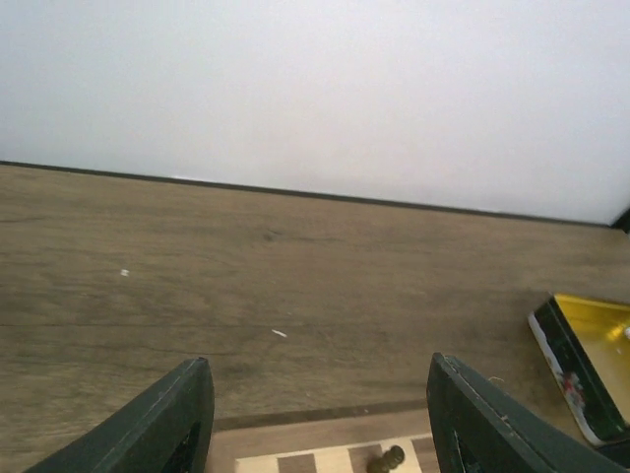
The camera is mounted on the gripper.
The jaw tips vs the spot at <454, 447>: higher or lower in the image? higher
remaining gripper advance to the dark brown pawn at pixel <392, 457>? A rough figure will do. 12 cm
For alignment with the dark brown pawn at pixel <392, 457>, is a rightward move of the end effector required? yes
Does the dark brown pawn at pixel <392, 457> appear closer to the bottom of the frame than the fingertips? yes
